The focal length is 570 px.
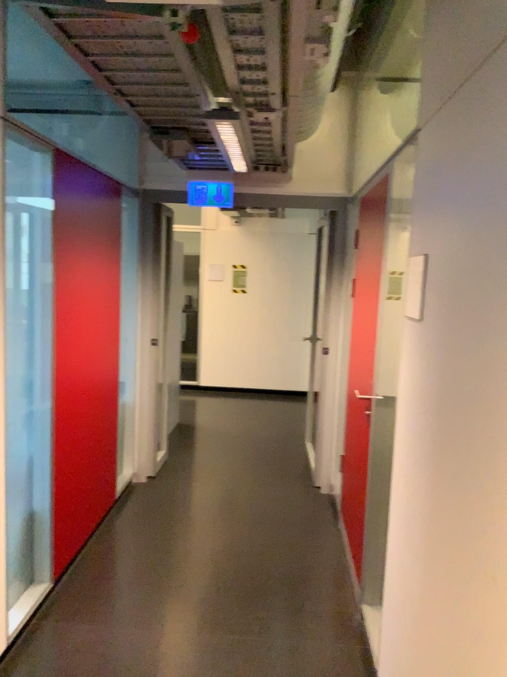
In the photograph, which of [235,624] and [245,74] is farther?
[235,624]

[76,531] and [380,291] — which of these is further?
[76,531]

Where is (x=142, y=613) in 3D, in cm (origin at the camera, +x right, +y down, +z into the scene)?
(-52, 133, 266)

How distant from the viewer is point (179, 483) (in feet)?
14.0

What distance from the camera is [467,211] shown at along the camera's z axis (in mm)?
1379

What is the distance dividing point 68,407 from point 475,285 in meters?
2.14

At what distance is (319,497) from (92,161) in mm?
2781

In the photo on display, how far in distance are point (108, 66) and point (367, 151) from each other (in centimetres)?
241

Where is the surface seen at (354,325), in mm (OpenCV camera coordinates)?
(664, -38, 3701)

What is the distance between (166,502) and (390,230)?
8.07 feet

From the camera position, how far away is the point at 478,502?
3.90 feet

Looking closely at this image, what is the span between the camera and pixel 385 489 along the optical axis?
2562mm

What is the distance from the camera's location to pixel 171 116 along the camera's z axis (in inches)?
103

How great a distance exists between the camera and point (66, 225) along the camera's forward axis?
108 inches

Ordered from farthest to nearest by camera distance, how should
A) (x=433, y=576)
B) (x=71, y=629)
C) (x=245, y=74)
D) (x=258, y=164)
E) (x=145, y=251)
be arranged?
(x=145, y=251), (x=258, y=164), (x=71, y=629), (x=245, y=74), (x=433, y=576)

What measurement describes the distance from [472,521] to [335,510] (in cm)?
232

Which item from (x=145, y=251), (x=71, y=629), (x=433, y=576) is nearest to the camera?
(x=433, y=576)

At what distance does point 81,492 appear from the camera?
308cm

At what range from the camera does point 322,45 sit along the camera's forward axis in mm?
1780

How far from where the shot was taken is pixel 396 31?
122 inches

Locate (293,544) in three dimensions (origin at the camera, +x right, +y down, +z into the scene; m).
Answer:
(0.24, 1.27, 3.36)

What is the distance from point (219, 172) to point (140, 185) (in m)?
0.64

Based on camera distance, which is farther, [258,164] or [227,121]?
[258,164]
